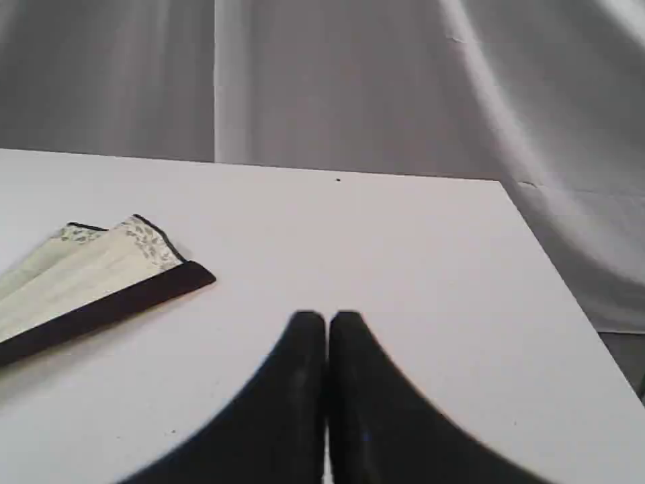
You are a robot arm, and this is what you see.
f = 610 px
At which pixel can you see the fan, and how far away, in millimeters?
(60,272), 470 mm
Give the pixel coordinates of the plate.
Not in this picture.
